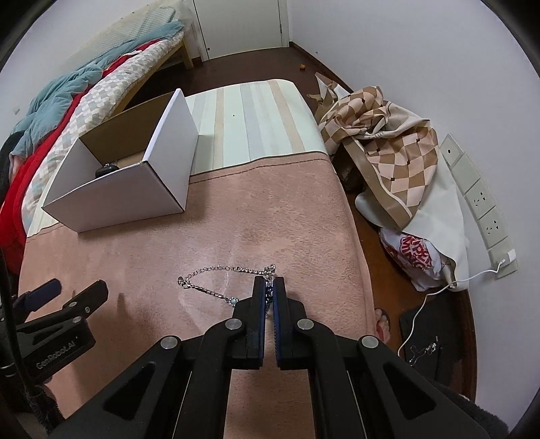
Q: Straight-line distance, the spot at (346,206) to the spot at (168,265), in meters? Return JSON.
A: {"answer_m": 0.169}
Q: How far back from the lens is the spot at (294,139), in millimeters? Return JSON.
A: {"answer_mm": 209}
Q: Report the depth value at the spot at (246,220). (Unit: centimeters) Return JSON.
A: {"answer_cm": 17.2}
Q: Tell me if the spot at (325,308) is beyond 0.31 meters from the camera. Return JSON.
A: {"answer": false}
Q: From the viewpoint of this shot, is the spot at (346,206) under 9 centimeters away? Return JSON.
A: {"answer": false}
